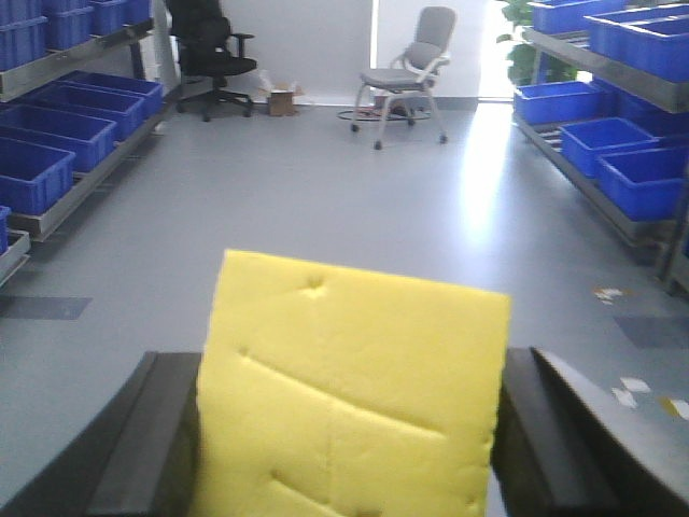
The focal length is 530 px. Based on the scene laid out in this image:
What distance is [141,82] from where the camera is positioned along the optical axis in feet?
10.927

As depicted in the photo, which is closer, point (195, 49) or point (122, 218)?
point (122, 218)

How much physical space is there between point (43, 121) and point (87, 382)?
5.114 ft

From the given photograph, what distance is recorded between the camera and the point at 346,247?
7.784ft

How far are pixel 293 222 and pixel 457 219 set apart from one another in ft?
2.614

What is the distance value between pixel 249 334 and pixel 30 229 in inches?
88.03

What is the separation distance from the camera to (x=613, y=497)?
0.079 meters

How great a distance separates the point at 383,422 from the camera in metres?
0.089

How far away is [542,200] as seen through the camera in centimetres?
277.9

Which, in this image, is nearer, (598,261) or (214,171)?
(598,261)

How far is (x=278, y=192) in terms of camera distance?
9.529ft

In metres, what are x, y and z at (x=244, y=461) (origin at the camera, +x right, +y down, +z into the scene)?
(-0.017, 0.037, 0.091)

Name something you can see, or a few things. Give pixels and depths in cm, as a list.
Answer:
- black office chair [210,44]: 386.2 cm
- grey office chair [407,66]: 396.0 cm

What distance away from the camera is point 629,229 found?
212.1 centimetres

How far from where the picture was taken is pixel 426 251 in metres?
2.329

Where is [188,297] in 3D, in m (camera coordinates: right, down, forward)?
(-0.585, 0.211, 2.013)

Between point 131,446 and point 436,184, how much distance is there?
2.981 metres

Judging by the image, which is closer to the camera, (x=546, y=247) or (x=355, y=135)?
(x=546, y=247)
